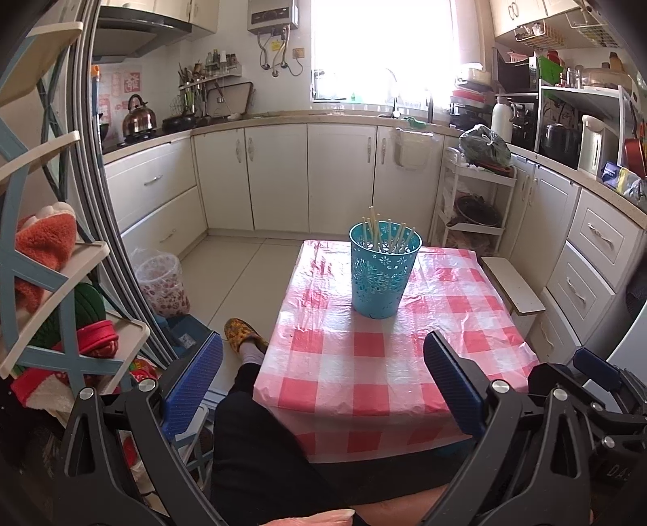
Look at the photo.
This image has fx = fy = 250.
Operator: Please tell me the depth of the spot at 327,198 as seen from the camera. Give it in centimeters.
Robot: 141.6cm
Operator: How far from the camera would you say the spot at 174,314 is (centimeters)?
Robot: 98.1cm
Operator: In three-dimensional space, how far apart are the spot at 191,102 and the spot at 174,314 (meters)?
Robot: 1.586m
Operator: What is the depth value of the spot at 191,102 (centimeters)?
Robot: 144.0cm
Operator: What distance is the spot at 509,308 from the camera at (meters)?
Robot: 0.754m
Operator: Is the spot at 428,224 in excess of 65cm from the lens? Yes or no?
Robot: yes
